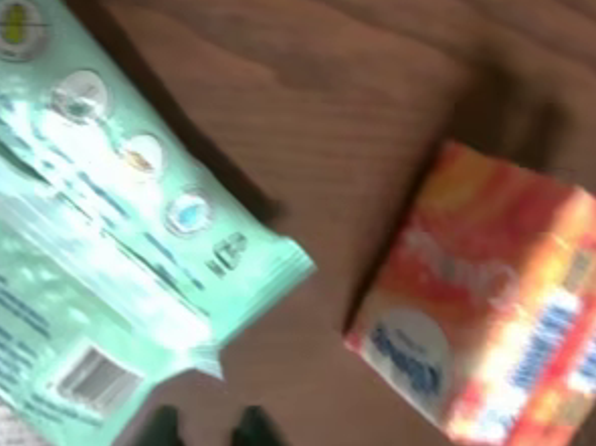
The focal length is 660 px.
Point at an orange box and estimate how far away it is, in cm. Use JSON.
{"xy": [467, 311], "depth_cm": 17.8}
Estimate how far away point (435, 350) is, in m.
0.183
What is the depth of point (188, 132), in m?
0.171
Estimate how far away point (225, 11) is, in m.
0.164
